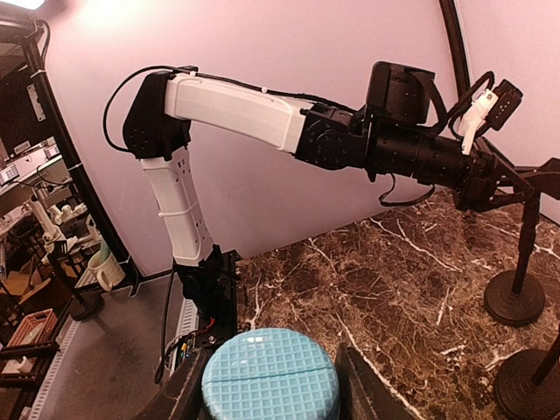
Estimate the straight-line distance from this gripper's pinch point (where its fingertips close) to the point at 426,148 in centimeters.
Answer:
28.3

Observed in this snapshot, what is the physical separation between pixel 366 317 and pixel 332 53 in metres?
0.551

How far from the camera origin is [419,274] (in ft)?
1.639

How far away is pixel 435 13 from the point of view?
57.9cm

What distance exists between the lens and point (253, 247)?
0.775 metres

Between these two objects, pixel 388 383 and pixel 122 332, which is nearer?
pixel 388 383

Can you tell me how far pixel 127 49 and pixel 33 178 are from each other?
48.5 centimetres

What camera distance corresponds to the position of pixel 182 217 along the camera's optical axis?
1.479 ft

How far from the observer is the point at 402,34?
59.9 cm

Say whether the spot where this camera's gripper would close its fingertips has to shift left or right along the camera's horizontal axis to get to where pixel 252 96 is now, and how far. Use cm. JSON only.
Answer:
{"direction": "left", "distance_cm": 2.2}

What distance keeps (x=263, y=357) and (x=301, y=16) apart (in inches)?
26.76

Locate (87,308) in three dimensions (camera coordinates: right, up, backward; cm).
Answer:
(-50.2, -26.6, -68.4)

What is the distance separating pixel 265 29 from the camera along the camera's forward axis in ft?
1.864

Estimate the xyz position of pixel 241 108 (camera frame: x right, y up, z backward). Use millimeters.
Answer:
(-34, 118, -330)

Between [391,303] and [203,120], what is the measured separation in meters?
0.409

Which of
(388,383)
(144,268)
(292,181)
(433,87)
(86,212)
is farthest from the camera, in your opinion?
(86,212)

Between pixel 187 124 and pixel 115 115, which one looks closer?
pixel 187 124

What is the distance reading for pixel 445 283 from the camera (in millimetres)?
455

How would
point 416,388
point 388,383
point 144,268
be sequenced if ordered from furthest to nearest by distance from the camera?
point 144,268, point 388,383, point 416,388

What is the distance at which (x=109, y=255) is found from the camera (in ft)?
2.502

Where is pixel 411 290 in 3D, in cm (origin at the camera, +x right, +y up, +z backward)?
(24.5, -13.9, -47.5)

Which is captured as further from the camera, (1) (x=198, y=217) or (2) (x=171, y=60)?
(2) (x=171, y=60)

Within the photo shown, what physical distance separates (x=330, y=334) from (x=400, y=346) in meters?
0.116

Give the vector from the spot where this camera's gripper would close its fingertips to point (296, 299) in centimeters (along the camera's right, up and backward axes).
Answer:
(4.6, -11.7, -45.9)

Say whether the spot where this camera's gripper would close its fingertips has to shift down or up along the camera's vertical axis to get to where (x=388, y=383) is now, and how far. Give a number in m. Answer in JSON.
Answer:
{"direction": "down", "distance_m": 0.183}

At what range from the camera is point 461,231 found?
0.555 metres

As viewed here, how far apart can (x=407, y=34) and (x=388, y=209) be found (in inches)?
18.17
